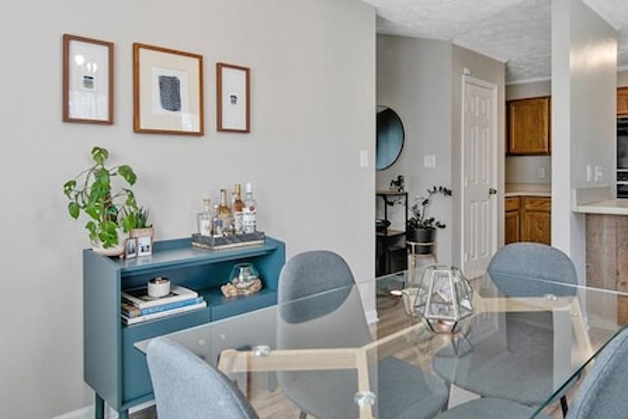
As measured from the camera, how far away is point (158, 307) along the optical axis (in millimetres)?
2146

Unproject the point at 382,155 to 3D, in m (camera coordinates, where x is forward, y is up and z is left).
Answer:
(5.16, 0.58, -0.75)

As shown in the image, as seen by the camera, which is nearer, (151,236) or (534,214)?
(151,236)

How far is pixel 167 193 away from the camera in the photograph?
2.53 m

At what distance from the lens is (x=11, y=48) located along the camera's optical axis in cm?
206

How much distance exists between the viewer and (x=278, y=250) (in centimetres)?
259

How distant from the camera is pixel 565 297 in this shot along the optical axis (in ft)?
6.40

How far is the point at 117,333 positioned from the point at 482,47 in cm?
435

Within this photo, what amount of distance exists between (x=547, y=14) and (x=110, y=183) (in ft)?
11.3

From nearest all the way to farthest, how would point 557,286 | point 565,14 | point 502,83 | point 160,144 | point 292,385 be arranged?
point 292,385 < point 557,286 < point 160,144 < point 565,14 < point 502,83

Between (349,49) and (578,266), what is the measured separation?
223 centimetres

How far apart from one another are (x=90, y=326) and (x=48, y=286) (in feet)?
0.82

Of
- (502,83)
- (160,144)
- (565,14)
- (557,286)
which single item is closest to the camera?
(557,286)

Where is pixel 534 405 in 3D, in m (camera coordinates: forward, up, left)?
(1.30, -0.54, -0.61)

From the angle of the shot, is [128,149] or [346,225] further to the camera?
[346,225]

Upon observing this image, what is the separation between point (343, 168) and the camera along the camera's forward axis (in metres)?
3.43

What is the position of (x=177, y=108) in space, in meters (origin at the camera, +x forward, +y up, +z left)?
(2.55, 0.52, 0.70)

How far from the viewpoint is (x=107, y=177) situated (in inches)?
83.0

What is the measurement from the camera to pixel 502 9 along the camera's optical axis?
3645 millimetres

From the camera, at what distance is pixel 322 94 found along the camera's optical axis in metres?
3.27

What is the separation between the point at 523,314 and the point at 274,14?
222 cm

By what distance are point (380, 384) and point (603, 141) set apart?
3.34 meters

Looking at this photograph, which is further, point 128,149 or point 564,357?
point 128,149
